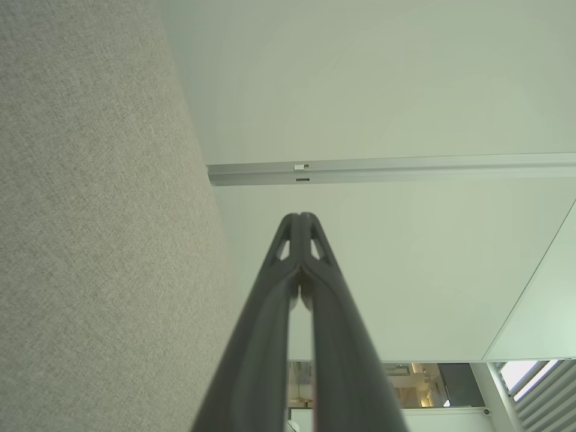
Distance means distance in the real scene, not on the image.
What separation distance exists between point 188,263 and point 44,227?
186mm

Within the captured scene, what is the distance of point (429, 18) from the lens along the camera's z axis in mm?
528

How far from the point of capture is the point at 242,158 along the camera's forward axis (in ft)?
2.408

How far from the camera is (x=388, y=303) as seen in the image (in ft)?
3.587

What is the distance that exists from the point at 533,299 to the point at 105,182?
1.366 metres

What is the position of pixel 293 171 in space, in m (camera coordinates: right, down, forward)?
(0.015, -0.117, 0.752)

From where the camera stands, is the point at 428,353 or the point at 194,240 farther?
the point at 428,353

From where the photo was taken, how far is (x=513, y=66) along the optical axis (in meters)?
0.572

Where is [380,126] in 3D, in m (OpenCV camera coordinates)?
(0.215, -0.207, 0.665)

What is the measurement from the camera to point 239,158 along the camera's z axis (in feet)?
2.403

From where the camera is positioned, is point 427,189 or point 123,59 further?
point 427,189

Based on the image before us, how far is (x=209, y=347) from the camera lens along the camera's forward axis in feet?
1.305

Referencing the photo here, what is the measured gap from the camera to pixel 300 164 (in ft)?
2.415

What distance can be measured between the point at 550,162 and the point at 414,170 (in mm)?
320

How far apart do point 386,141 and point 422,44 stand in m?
0.212

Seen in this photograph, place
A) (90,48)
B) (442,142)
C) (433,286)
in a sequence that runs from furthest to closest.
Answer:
(433,286)
(442,142)
(90,48)

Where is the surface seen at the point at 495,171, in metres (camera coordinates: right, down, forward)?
(0.513, -0.109, 0.701)

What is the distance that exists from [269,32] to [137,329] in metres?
0.559

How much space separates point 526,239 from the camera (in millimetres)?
880

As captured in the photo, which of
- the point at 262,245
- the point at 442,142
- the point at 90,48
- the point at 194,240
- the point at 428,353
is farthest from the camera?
the point at 428,353

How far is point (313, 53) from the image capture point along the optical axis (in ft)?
1.890

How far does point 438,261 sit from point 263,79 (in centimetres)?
77.7

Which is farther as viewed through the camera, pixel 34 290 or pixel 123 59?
pixel 123 59
